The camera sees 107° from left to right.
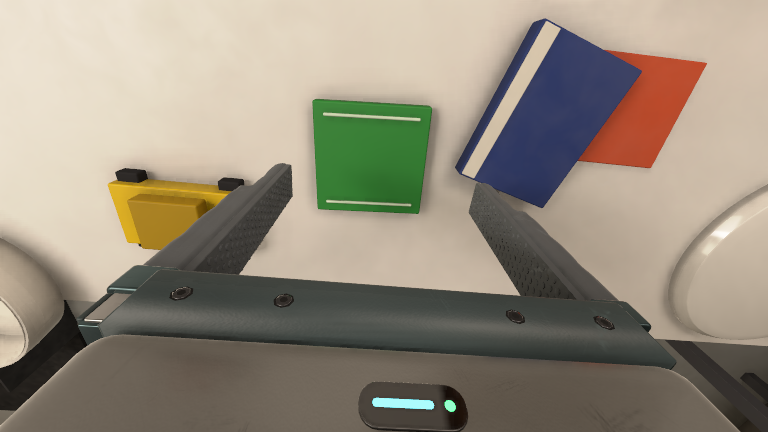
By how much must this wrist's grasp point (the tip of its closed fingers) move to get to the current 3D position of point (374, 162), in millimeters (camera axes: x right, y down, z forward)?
(-9, -34, 80)

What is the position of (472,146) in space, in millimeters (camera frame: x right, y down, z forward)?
(85, -67, 277)

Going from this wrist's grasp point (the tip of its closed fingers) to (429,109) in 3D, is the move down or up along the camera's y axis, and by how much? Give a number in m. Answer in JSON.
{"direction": "up", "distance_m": 0.079}

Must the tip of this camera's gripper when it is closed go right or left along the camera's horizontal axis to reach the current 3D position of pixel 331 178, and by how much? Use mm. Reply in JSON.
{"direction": "left", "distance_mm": 53}

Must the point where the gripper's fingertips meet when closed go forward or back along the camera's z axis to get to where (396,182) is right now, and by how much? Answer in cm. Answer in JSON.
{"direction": "forward", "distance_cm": 9.0}

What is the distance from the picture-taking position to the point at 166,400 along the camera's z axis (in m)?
0.047

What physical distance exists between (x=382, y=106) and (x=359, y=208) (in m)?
0.106

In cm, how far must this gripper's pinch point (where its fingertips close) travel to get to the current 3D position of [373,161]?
8.8

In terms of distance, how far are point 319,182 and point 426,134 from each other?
0.117 metres

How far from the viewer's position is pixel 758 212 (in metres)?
0.316

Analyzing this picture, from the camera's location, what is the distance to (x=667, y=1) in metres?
0.244

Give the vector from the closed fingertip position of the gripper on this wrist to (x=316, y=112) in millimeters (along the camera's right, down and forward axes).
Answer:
(-62, -76, 58)

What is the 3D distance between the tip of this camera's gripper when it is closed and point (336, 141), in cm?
9.9

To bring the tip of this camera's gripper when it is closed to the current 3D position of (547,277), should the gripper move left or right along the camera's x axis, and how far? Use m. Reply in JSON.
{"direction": "right", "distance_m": 0.066}

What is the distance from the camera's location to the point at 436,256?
35.8 cm

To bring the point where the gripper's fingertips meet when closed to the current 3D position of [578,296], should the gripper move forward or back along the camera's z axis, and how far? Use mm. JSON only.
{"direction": "back", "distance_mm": 105}

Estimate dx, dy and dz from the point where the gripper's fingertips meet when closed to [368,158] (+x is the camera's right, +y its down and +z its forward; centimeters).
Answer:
(-1.5, -3.8, 7.8)

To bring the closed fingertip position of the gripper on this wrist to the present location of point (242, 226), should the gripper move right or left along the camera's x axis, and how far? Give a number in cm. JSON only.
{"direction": "left", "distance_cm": 6.1}

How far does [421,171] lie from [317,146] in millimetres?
105

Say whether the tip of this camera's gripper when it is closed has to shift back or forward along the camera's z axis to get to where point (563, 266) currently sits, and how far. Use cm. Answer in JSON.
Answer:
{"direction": "back", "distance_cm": 9.0}
